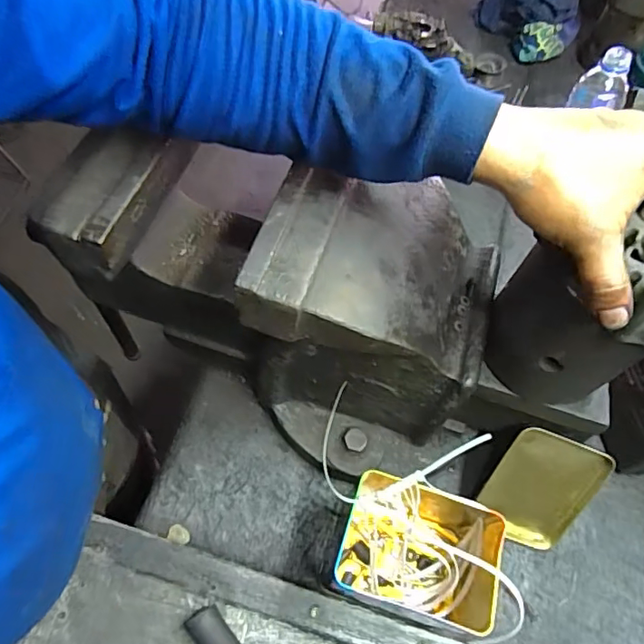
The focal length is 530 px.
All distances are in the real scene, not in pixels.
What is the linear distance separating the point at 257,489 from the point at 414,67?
41.5cm

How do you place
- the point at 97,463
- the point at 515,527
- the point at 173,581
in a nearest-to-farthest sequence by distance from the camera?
the point at 97,463 < the point at 173,581 < the point at 515,527

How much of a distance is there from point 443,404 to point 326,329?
148mm

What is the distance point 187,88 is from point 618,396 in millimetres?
512

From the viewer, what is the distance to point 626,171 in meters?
0.297

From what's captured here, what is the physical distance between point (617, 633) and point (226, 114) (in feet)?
1.922

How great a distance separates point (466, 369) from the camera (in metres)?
0.418

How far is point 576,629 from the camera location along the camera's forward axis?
0.508 metres

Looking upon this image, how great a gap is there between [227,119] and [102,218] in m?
0.108

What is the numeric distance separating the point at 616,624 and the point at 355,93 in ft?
1.807

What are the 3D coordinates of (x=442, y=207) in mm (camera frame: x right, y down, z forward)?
(101, -97, 443)

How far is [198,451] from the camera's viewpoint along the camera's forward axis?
1.807ft

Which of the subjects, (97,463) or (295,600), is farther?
(295,600)

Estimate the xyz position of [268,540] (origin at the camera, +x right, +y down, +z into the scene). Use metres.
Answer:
(-0.053, 0.216, 0.521)

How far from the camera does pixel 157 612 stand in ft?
1.493

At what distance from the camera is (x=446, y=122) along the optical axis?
0.299 meters

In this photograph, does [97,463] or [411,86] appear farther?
[97,463]

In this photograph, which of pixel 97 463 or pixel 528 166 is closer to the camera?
pixel 528 166

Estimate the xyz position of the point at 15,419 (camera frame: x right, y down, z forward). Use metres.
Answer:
(-0.176, 0.056, 0.303)

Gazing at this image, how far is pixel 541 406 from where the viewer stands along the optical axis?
454mm

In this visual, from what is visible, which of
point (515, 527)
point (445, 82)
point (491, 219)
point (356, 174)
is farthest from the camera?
point (491, 219)

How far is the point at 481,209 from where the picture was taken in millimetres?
739

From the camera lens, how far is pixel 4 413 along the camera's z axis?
0.963 ft
